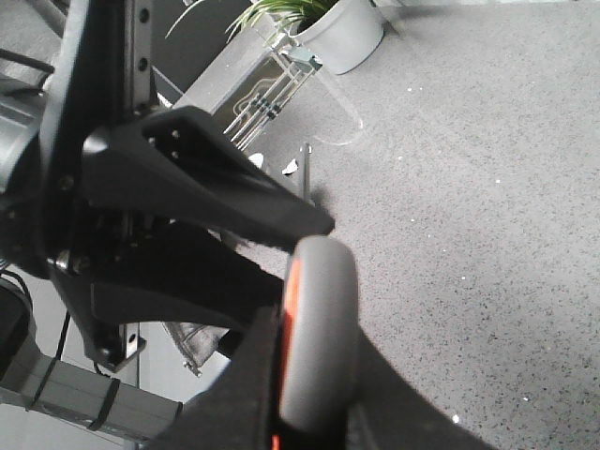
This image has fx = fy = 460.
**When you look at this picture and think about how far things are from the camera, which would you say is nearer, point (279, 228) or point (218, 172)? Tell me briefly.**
The nearer to the camera, of point (279, 228) and point (218, 172), is point (279, 228).

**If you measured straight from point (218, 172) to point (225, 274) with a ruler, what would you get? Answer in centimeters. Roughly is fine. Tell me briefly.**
The direct distance between point (218, 172) and point (225, 274) works out to 5 centimetres.

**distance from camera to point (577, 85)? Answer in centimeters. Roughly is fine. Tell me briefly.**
The camera sees point (577, 85) at a depth of 52 centimetres.

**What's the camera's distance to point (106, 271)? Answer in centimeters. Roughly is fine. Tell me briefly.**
Point (106, 271) lies at roughly 19 centimetres from the camera.

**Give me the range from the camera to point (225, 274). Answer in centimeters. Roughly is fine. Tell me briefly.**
The camera is separated from point (225, 274) by 20 centimetres.

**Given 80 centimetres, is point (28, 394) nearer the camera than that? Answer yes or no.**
yes

